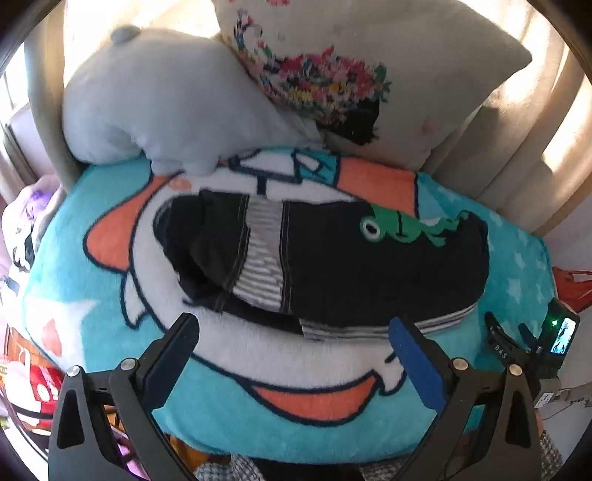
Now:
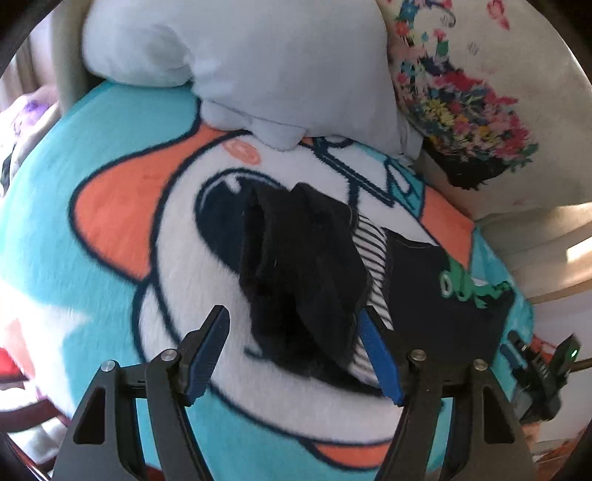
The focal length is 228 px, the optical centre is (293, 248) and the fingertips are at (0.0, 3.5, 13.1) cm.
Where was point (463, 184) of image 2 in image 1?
[366, 139]
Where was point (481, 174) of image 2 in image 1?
[369, 123]
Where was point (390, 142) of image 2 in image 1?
[289, 137]
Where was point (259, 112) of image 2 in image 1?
[181, 156]
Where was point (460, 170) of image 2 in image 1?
[350, 128]
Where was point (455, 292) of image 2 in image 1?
[389, 234]
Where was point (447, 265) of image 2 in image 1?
[372, 212]
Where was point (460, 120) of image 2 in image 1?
[314, 91]
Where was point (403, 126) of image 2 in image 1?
[295, 120]
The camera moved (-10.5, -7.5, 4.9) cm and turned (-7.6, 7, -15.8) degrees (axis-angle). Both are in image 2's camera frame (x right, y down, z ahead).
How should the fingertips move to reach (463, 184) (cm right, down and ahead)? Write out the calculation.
Same point in image 1: (366, 139)
Lens distortion: too large to triangulate
Estimated depth ≈ 21.8 cm
Right of the camera ≈ 21.1 cm
Down from the camera ≈ -8.0 cm
Offset = (right, down, depth) - fingertips = (21.1, -8.0, 21.8) - (0.0, 3.5, 13.1) = (21.1, -11.5, 8.7) cm
Is that point where the fingertips would close? no
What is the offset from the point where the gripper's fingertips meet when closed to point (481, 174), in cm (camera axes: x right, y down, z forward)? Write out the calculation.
Same point in image 1: (369, 123)
Lens distortion: too large to triangulate
Estimated depth ≈ 17.9 cm
Right of the camera ≈ 20.9 cm
Down from the camera ≈ -8.2 cm
Offset = (right, down, depth) - fingertips = (20.9, -8.2, 17.9) - (0.0, 3.5, 13.1) = (20.9, -11.7, 4.8) cm
Is that point where the fingertips would close? no
